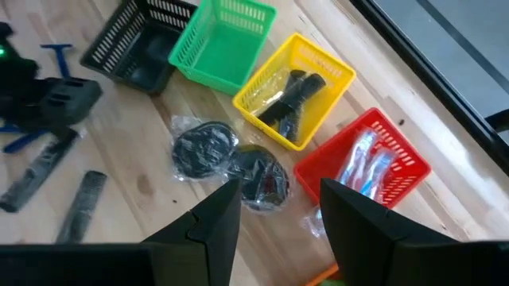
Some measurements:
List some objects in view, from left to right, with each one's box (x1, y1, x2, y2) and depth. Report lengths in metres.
- black plastic basket: [80, 0, 196, 95], 0.419 m
- green plastic basket: [169, 0, 277, 95], 0.434 m
- clear plastic packet: [171, 116, 239, 180], 0.366 m
- clear plastic packet: [227, 145, 291, 214], 0.350 m
- yellow plastic basket: [233, 33, 356, 151], 0.400 m
- clear plastic packet: [251, 69, 326, 141], 0.399 m
- red plastic basket: [293, 108, 431, 208], 0.354 m
- clear plastic packet: [336, 129, 378, 191], 0.320 m
- clear plastic packet: [359, 148, 397, 202], 0.341 m

